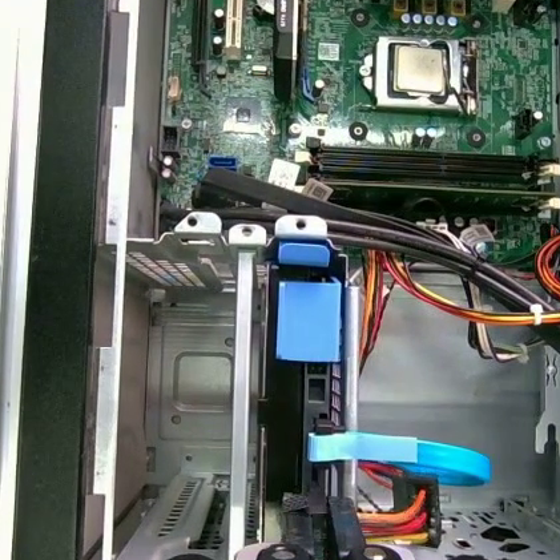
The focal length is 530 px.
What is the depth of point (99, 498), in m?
0.16
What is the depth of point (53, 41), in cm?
16.0
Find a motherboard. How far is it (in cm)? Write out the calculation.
Position in the image: (389, 99)
Edge pixels: (162, 124), (552, 124)
Span in pixels = 552 - 162 = 390 px
True span: about 24.6 cm
Distance from the camera = focal length * true span / span in pixels = 530 * 24.6 / 390 = 33.4 cm
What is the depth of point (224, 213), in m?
0.26
